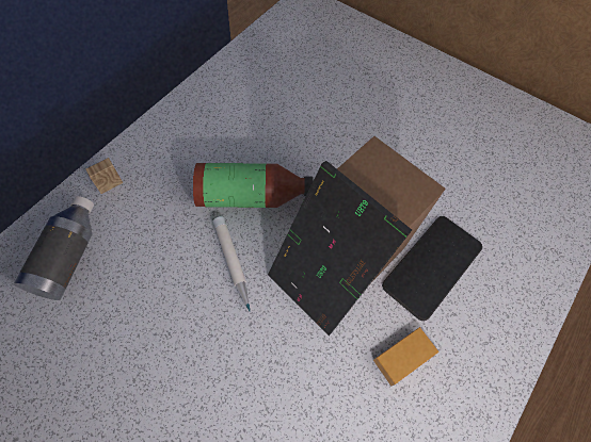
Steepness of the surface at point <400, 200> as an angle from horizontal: 0 deg
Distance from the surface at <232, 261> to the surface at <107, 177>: 23.8 cm
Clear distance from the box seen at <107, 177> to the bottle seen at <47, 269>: 3.1 cm
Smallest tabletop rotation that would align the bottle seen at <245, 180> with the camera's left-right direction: 1 deg
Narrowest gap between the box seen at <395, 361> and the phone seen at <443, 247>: 1.5 cm
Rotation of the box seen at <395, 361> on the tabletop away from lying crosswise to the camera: 33 deg
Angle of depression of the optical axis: 64 deg
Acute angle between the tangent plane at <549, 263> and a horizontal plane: 0 deg
